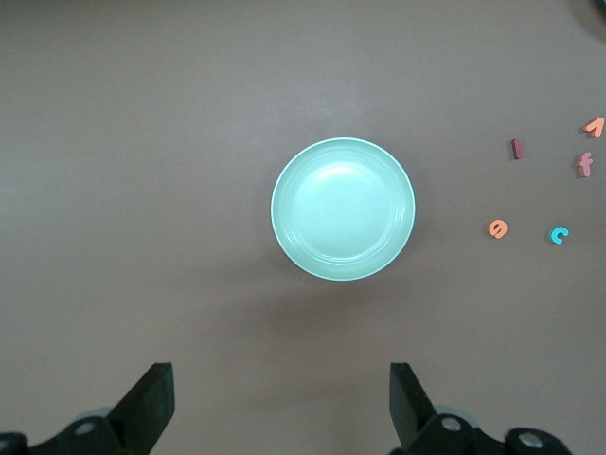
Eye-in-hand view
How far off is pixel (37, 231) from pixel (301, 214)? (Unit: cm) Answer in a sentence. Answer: In the real scene, pixel (301, 214) and pixel (37, 231) are separated by 39.1 cm, point to point.
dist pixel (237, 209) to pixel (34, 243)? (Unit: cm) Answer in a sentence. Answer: As the crow flies, pixel (237, 209) to pixel (34, 243) is 30.7 cm.
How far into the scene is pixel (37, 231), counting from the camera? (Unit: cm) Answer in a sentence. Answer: The depth of pixel (37, 231) is 53.6 cm.
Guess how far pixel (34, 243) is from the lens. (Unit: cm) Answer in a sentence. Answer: The camera is separated from pixel (34, 243) by 53.9 cm.
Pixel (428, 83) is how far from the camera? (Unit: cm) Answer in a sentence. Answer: Pixel (428, 83) has a depth from the camera of 50.2 cm.
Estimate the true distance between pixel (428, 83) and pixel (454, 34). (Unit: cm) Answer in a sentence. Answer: As the crow flies, pixel (428, 83) to pixel (454, 34) is 7.2 cm.
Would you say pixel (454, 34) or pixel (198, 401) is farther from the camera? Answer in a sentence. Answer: Looking at pixel (454, 34) and pixel (198, 401), the one further back is pixel (198, 401).
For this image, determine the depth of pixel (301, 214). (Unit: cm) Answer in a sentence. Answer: Measured from the camera, pixel (301, 214) is 52.2 cm away.
